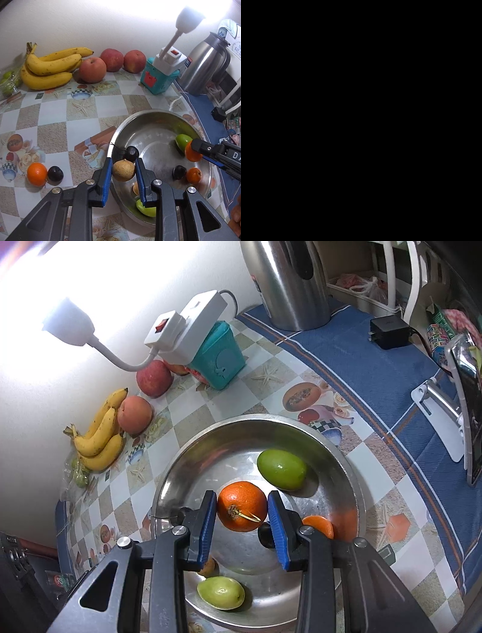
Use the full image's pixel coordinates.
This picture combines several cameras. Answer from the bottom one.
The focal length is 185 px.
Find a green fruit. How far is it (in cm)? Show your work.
Location: (281, 468)
Edge pixels: (273, 485), (289, 452)
Apparent size = √((289 − 273)² + (485 − 452)²) = 37 px
Actual size ≈ 3.5 cm
Distance from the camera = focal length × actual size ÷ apparent size = 185 × 3.5 ÷ 37 = 17.5 cm
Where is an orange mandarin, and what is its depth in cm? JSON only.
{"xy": [242, 507], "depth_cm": 11.5}
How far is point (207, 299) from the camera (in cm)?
18.2
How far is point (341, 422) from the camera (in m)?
0.192
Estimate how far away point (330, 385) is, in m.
0.214
